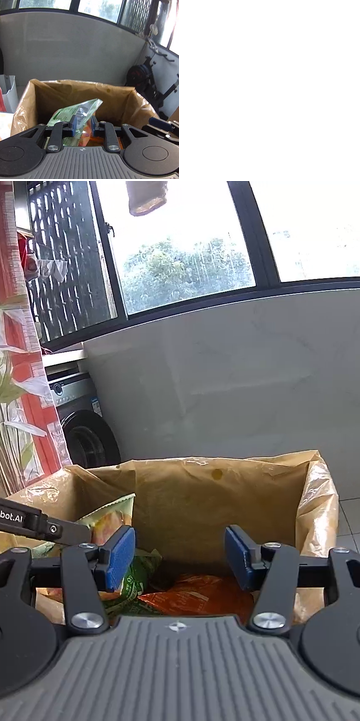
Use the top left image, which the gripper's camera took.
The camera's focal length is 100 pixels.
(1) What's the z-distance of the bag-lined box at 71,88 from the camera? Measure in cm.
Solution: 24.7 cm
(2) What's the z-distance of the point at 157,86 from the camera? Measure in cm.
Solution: 142.4 cm
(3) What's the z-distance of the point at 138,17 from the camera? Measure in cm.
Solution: 141.9 cm
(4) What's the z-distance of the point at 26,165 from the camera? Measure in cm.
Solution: 3.6 cm
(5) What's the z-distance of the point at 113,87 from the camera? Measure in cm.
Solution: 28.2 cm
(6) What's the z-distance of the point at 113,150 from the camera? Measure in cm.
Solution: 5.7 cm
